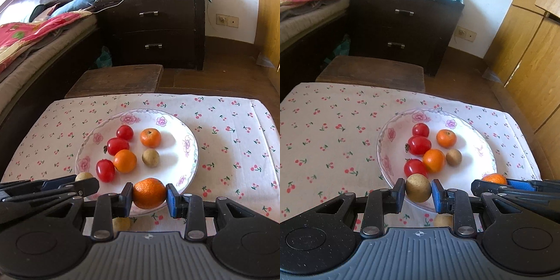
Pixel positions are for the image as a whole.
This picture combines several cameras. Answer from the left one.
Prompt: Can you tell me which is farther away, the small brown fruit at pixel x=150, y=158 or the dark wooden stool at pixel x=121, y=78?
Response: the dark wooden stool

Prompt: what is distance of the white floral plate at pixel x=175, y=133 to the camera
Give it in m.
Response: 0.257 m

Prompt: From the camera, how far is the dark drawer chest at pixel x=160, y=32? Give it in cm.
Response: 67.1 cm

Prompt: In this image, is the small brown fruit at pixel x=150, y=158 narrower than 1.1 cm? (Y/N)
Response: N

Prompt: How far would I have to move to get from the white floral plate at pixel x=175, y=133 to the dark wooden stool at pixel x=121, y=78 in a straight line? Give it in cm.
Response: 26.8 cm

